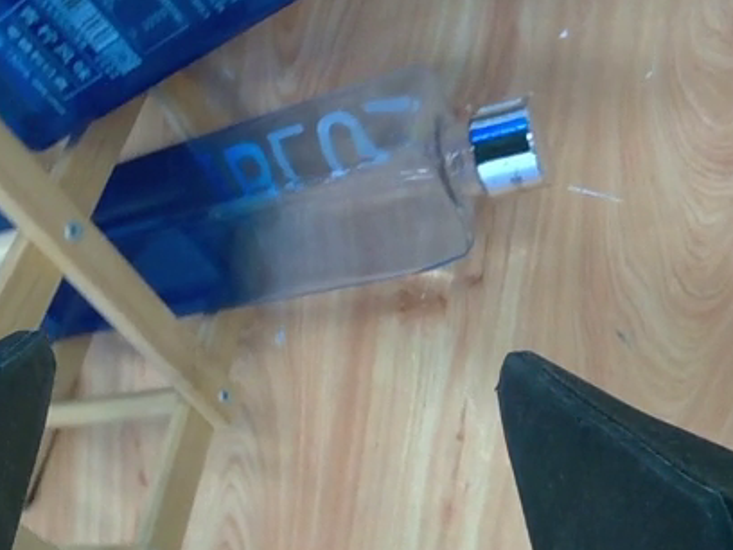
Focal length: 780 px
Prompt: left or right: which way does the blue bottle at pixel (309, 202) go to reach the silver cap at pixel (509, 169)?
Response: right

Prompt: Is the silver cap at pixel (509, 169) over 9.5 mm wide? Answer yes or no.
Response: Yes

